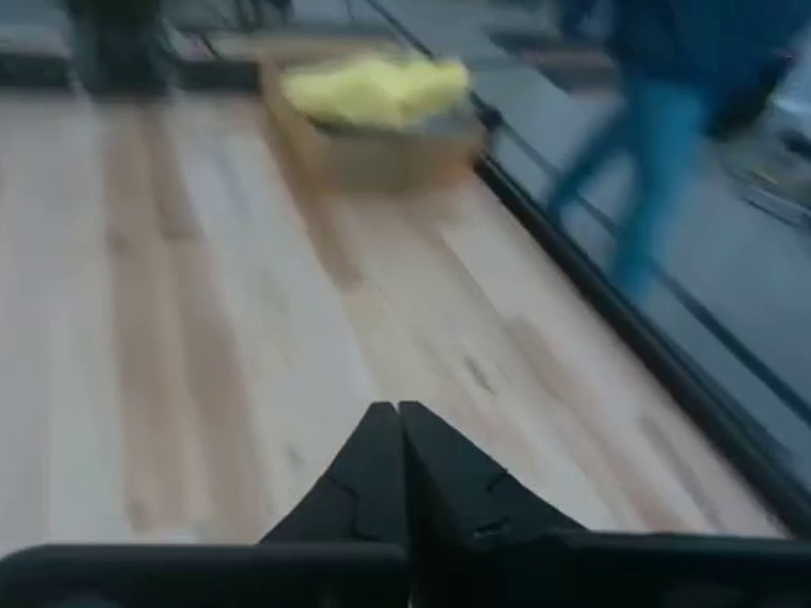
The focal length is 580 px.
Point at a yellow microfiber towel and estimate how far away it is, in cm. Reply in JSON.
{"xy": [376, 90], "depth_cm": 52.7}
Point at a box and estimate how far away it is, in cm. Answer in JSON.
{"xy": [359, 160], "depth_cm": 55.7}
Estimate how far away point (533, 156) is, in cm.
258.7
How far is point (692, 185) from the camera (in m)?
2.640
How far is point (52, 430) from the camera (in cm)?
35.4
